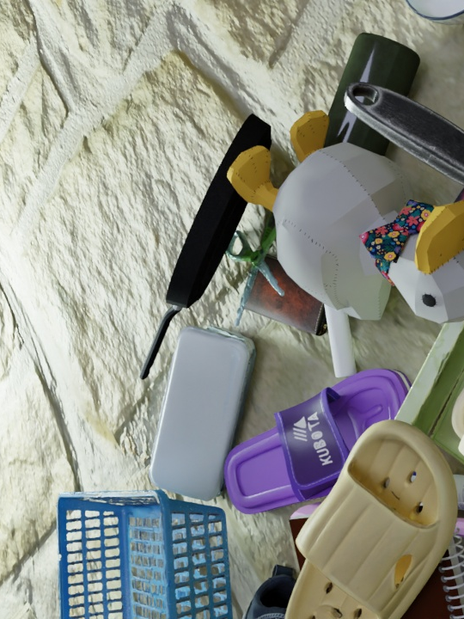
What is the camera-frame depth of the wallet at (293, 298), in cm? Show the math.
Edge pixels: (247, 297), (326, 327)
Real size across the view ≈ 9.7 cm
Size in the image = √((326 − 247)² + (327 − 297)²) = 85 px
Focal length ≈ 790 px
Depth = focal length × real size / size in the image = 790 × 9.7 / 85 = 90.2 cm
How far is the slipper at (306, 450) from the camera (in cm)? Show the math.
Edge pixels: (236, 509), (402, 373)
Real size across the view ≈ 22.8 cm
Size in the image = √((402 − 236)² + (509 − 373)²) = 215 px
Depth = focal length × real size / size in the image = 790 × 22.8 / 215 = 83.8 cm
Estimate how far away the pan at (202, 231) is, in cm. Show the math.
Edge pixels: (263, 120), (144, 378)
Real size across the view ≈ 32.2 cm
Size in the image = √((263 − 144)² + (378 − 120)²) = 284 px
Depth = focal length × real size / size in the image = 790 × 32.2 / 284 = 89.6 cm
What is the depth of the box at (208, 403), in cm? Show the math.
Edge pixels: (220, 329), (179, 494)
Real size across the view ≈ 20.3 cm
Size in the image = √((220 − 179)² + (494 − 329)²) = 170 px
Depth = focal length × real size / size in the image = 790 × 20.3 / 170 = 94.3 cm
